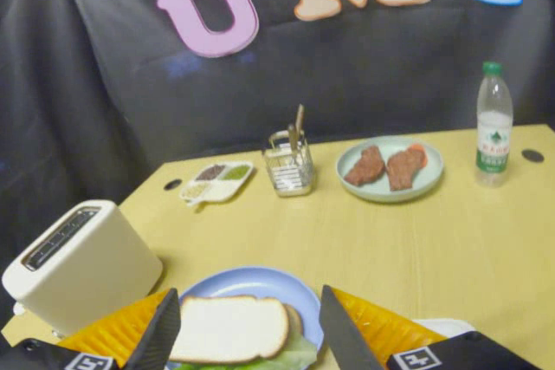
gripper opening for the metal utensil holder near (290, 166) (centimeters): 8
